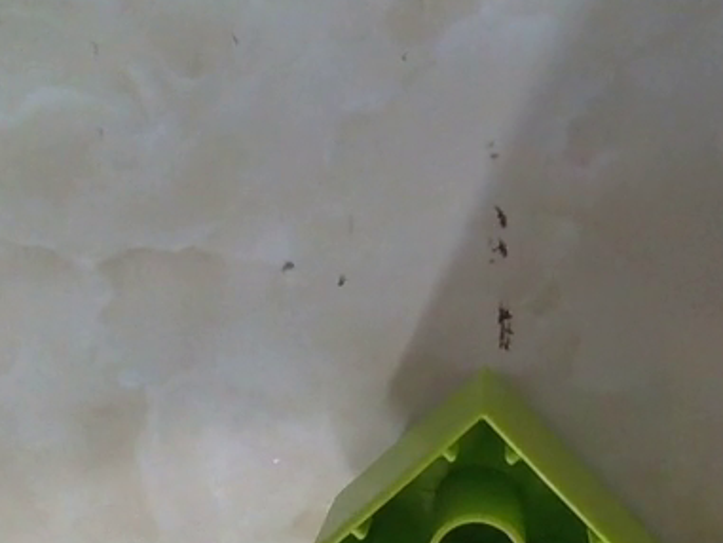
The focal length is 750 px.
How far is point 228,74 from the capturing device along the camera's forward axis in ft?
0.36

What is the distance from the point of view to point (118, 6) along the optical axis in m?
0.11

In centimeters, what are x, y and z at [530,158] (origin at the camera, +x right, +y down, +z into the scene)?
(2.4, -1.6, 10.6)

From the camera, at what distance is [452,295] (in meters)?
0.11

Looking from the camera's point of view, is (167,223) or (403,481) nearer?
(403,481)

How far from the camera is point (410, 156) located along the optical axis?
10.9 centimetres

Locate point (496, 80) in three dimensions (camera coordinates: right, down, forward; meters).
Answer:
(0.019, -0.026, 0.105)

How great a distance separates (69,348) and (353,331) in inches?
1.79

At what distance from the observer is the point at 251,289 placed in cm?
11.6

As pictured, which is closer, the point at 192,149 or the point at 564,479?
the point at 564,479

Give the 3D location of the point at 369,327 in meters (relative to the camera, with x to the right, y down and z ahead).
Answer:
(0.001, 0.009, 0.113)

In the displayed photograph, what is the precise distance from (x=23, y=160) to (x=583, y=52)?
0.272ft

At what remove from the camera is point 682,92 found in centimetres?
10.1

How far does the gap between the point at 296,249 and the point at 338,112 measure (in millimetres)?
21

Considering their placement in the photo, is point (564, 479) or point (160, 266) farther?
point (160, 266)

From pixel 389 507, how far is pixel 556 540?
2.6cm

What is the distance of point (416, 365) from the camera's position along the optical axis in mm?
113

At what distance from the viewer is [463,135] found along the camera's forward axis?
10.7cm

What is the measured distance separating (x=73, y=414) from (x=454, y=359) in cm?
6.2

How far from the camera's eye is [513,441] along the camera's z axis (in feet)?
0.29

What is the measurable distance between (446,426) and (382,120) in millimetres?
44
